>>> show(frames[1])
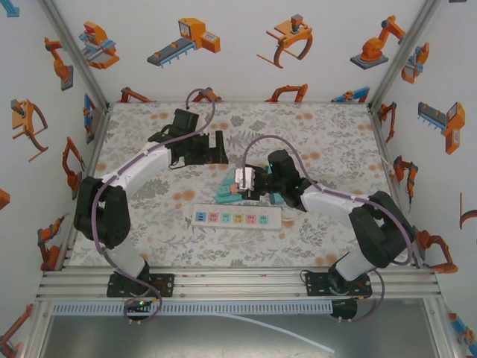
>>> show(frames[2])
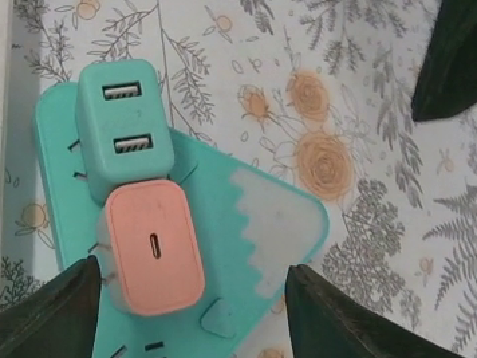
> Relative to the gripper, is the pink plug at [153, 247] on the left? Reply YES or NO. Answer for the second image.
YES
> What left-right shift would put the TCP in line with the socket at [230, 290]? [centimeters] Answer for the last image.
right: 1.4
